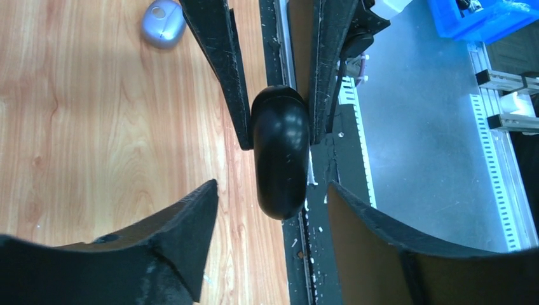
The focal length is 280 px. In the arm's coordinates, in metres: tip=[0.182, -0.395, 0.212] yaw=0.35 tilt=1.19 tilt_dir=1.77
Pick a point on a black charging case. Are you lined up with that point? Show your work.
Black charging case: pixel (280, 149)
Going straight down, the gripper lands at: (271, 187)
Error right in the image ≈ -0.014 m (as if seen from straight overhead; perspective puts the point's pixel right of the landing spot)
Error up in the image ≈ 0.007 m
Image right, in the arm's axes = (cos(yaw), sin(yaw)) = (cos(0.35), sin(0.35)) = (0.939, 0.343)
Image up, in the arm's axes = (-sin(yaw), cos(yaw)) = (-0.343, 0.939)
Move = error right * image right + error up * image up = -0.014 * (0.939, 0.343) + 0.007 * (-0.343, 0.939) = (-0.016, 0.002) m
Target = tip + move = (0.182, -0.395) + (-0.016, 0.002) = (0.166, -0.393) m
Length of the move = sqrt((-0.016)^2 + 0.002^2) = 0.016 m
Lined up (within 0.02 m)? 0.016 < 0.02, so yes
